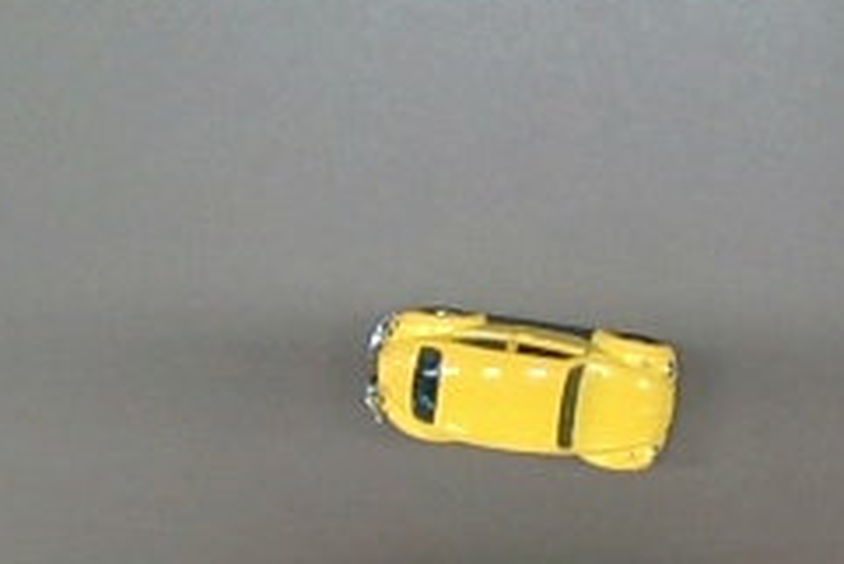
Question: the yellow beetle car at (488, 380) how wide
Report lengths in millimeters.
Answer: roughly 46 mm

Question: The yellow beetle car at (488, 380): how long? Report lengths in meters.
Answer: roughly 0.105 m

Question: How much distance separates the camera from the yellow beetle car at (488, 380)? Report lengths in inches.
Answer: roughly 18.0 in

